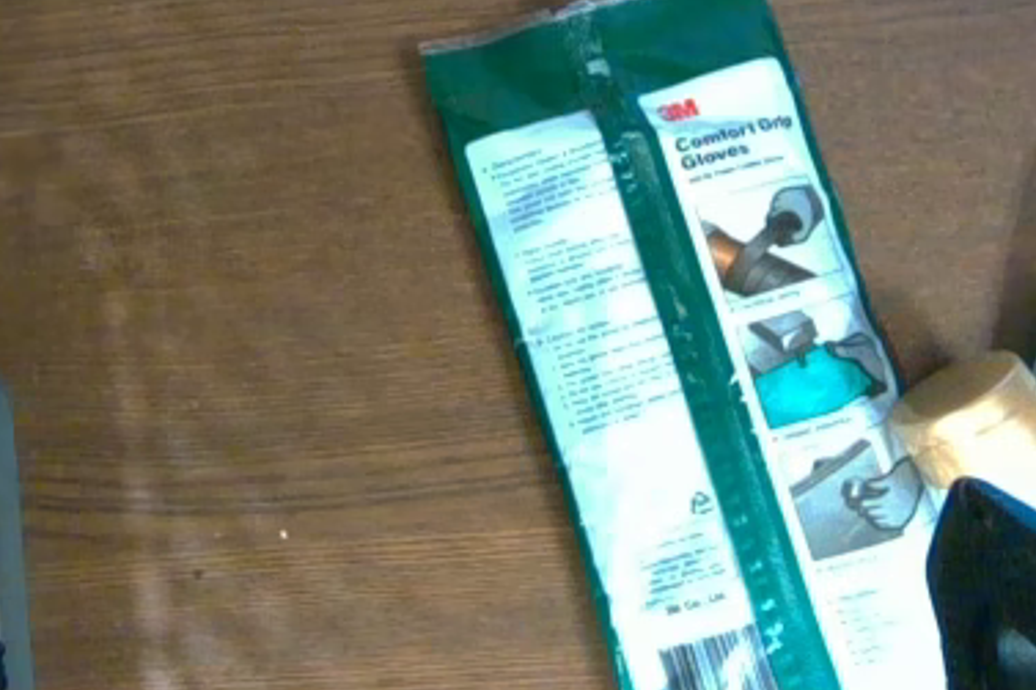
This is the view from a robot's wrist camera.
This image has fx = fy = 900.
If the camera were pointing due north, would the tan cap at (976, 419) be east or west of the packet at (710, 372)?
(A) east
(B) west
A
Which way, right or left in the camera's view, would the packet at (710, 372) move if kicked on the side turned toward the tan cap at (976, 419)?
(A) right
(B) left
B
